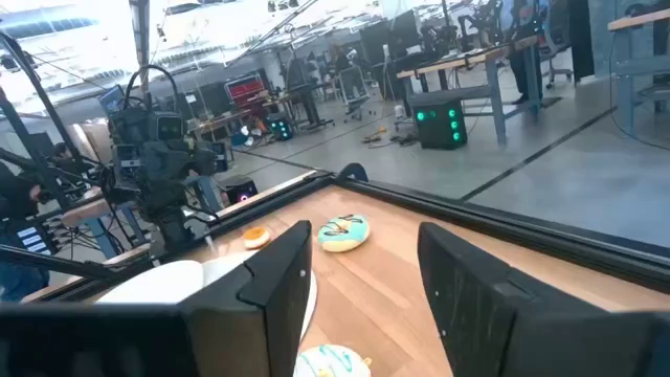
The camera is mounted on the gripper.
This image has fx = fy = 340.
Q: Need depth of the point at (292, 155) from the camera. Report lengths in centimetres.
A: Approximately 446 cm
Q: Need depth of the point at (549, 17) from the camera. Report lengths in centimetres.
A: Approximately 328 cm
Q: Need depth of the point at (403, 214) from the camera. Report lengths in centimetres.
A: Approximately 58 cm
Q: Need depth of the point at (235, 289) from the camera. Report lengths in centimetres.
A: Approximately 6 cm
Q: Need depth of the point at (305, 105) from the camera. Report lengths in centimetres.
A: Approximately 506 cm
